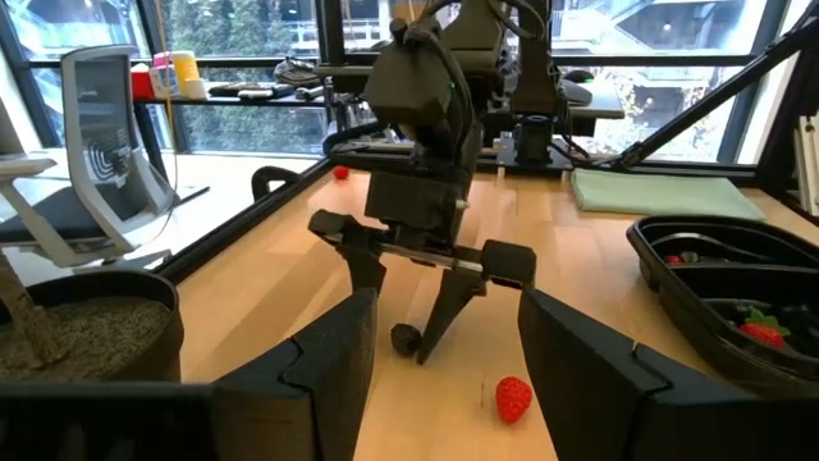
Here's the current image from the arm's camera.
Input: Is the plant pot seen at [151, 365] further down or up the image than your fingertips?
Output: In the image, the plant pot seen at [151, 365] appears further down.
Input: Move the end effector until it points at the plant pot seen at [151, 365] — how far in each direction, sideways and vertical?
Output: To point right at the plant pot seen at [151, 365], I need to shift 0.152 m to the left and 0.086 m down.
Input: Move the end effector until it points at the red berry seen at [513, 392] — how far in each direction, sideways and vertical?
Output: To point right at the red berry seen at [513, 392], I need to shift 0.058 m to the right and 0.143 m down.
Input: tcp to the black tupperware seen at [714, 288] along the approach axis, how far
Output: The approach-axis offset between the TCP and the black tupperware seen at [714, 288] is 0.241 m.
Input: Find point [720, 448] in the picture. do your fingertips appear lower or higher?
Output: The fingertips are higher in the picture.
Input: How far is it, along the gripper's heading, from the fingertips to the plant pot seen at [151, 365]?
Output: The along-axis distance from the fingertips to the plant pot seen at [151, 365] works out to 0.087 m.
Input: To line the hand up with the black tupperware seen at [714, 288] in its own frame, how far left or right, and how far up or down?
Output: To line the gripper up with the black tupperware seen at [714, 288] in its own frame, it should move 0.266 m to the right and 0.119 m down.
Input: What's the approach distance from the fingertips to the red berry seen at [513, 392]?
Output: The forward offset of the red berry seen at [513, 392] from the gripper's fingertips along the gripper's axis is 0.133 m.
